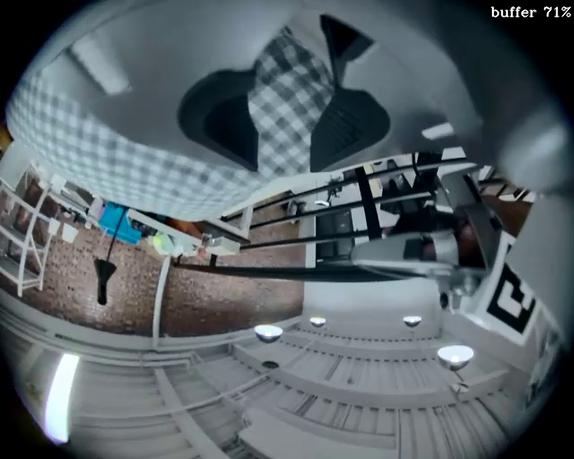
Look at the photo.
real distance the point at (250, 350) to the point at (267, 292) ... 1.9 meters
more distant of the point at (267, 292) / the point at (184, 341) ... The point at (267, 292)
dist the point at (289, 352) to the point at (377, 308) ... 3.7 meters
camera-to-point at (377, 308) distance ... 4.4 meters
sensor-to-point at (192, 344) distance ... 2.0 meters
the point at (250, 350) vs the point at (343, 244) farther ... The point at (343, 244)
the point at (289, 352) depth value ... 3.2 meters
